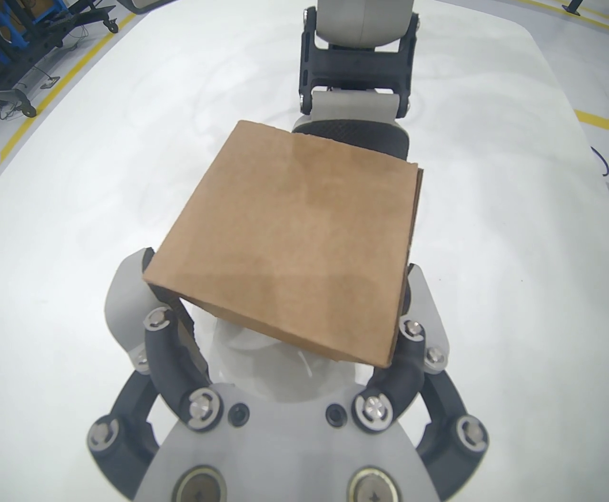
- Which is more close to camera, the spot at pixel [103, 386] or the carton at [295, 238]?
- the carton at [295, 238]
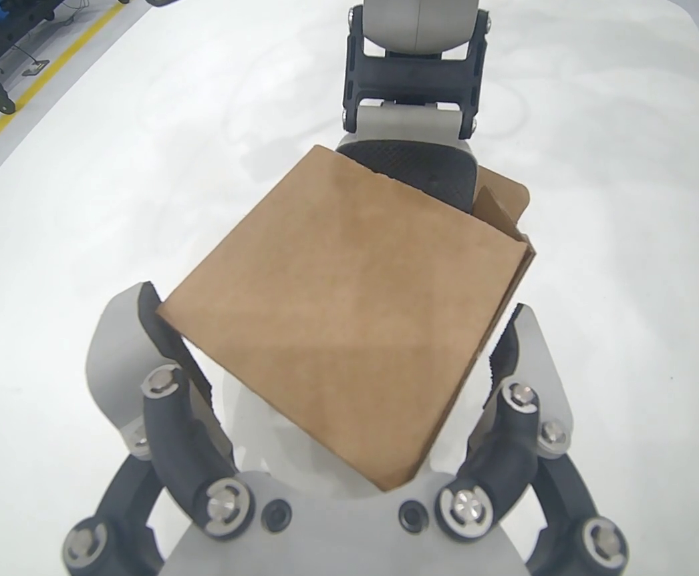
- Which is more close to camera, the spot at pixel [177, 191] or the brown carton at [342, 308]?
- the brown carton at [342, 308]
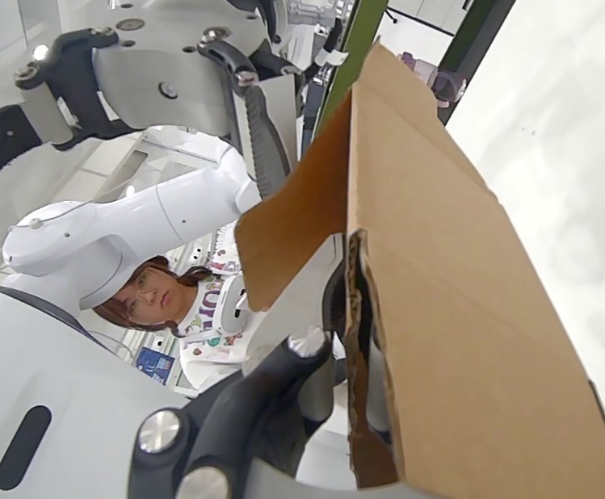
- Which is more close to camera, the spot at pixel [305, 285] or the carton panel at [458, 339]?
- the carton panel at [458, 339]
